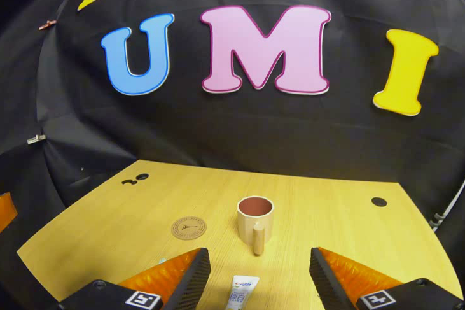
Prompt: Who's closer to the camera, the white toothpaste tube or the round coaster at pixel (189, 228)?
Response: white toothpaste tube

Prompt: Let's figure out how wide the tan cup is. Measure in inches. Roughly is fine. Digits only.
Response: 3

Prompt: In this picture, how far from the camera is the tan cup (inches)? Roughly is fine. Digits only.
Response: 18

